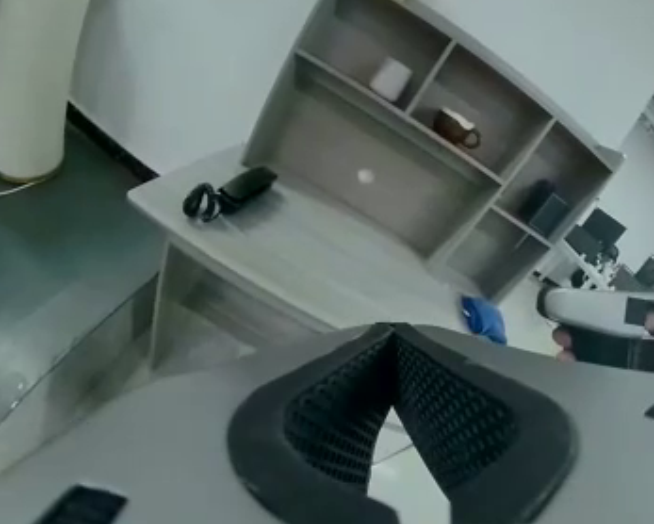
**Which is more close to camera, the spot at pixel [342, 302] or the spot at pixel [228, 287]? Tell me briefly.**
The spot at pixel [342, 302] is the nearer one.

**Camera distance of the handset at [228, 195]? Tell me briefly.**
21.7 in.

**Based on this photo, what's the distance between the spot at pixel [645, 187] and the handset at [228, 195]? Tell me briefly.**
Approximately 183.0 in.

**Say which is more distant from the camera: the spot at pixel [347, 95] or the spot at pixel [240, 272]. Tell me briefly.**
The spot at pixel [347, 95].

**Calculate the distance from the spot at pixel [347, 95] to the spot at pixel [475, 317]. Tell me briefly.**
They're about 27.1 in apart.

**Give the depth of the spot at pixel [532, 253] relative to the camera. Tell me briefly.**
It's roughly 28.6 in from the lens.

